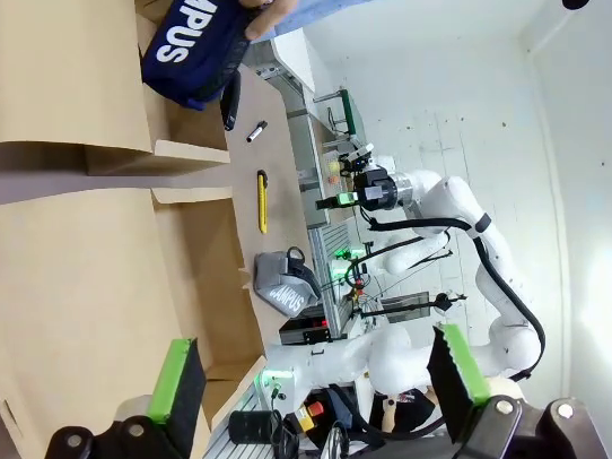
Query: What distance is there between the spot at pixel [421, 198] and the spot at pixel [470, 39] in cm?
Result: 305.9 cm
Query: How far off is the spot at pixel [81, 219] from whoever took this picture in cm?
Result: 25.9 cm
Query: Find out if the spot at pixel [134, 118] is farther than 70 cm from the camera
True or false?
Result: False
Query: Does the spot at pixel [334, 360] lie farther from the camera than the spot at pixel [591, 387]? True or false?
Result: False
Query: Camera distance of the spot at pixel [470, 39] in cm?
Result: 323.8 cm
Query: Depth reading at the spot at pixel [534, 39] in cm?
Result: 280.0 cm
